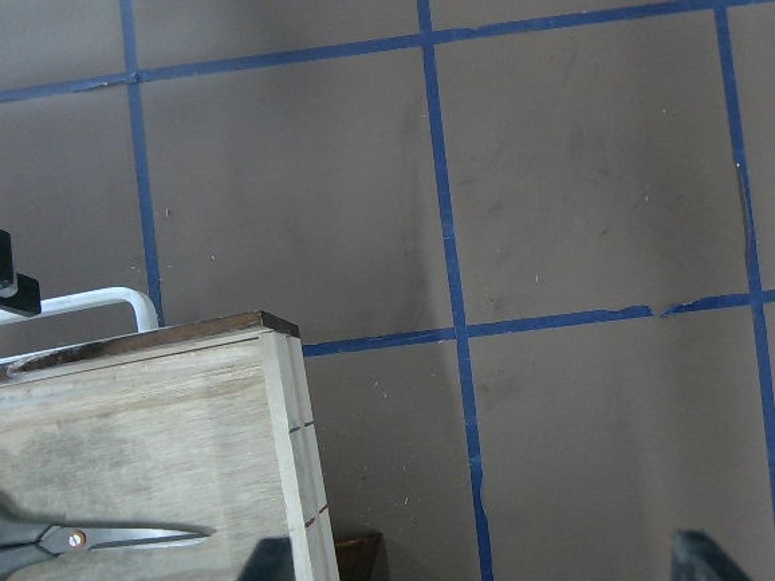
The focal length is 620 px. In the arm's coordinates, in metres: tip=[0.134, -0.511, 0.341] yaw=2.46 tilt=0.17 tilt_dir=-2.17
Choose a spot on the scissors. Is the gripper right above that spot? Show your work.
Scissors: at (95, 537)
Going straight down, the gripper lands at: (457, 422)
Offset right in the picture ≈ -0.215 m
Offset up in the picture ≈ -0.051 m
Picture right, in the arm's axes = (cos(yaw), sin(yaw)) = (cos(2.46), sin(2.46)) = (-0.777, 0.630)
Picture up, in the arm's axes = (-sin(yaw), cos(yaw)) = (-0.630, -0.777)
Move = offset right × picture right + offset up × picture up = -0.215 × (-0.777, 0.630) + (-0.051) × (-0.630, -0.777) = (0.199, -0.096) m
Target = tip + move = (0.134, -0.511) + (0.199, -0.096) = (0.333, -0.607) m
Distance to move = √(0.199² + (-0.096)²) = 0.221 m
Lined up (within 0.02 m)? 0.221 ≥ 0.02, so no
